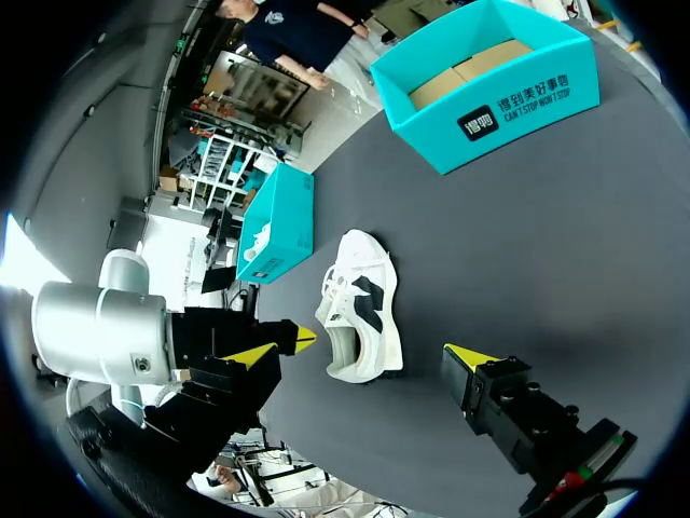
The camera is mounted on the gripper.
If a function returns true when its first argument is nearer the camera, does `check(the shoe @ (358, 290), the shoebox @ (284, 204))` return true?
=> Yes.
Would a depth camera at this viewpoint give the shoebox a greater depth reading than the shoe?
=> Yes.
